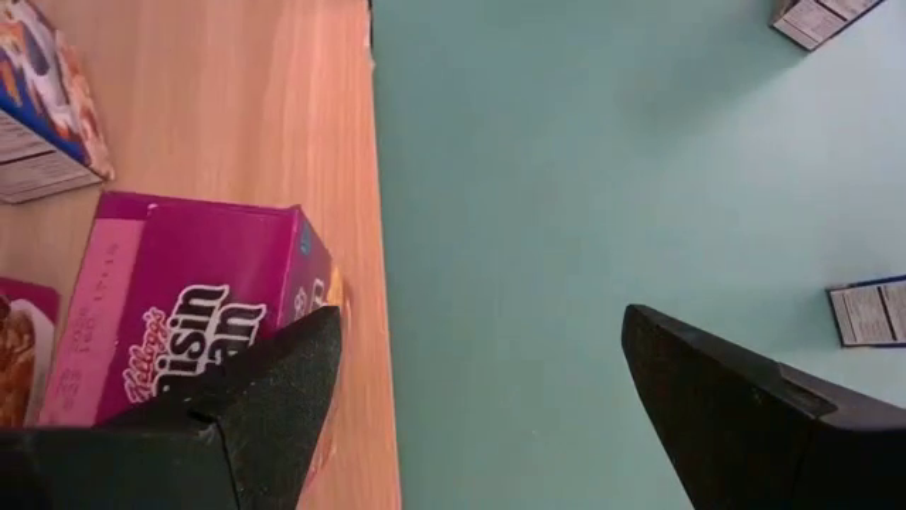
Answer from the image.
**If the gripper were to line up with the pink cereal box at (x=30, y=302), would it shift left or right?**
left

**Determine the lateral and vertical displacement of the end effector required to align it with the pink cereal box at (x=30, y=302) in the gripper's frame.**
0.175 metres to the left, 0.026 metres down

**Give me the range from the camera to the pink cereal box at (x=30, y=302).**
approx. 0.181 metres

